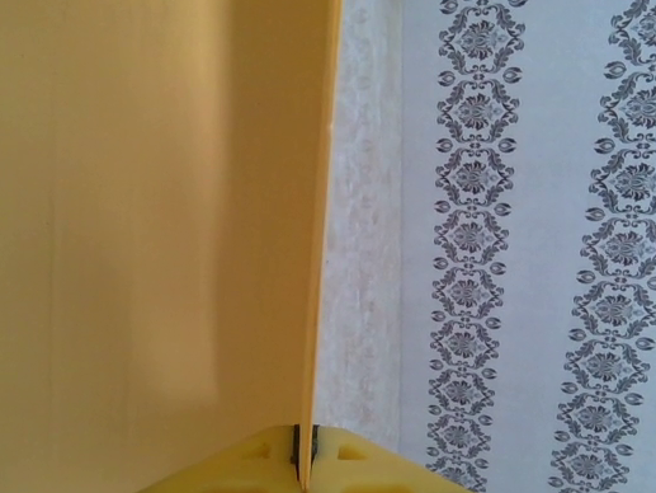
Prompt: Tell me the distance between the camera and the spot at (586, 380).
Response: about 19.5 inches

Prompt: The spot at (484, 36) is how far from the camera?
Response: about 17.3 inches

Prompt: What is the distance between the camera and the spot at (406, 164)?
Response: about 19.6 inches

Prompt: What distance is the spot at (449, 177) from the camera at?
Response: about 19.2 inches

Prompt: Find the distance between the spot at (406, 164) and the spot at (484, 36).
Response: about 5.1 inches

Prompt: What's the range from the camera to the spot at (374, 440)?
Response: about 19.7 inches

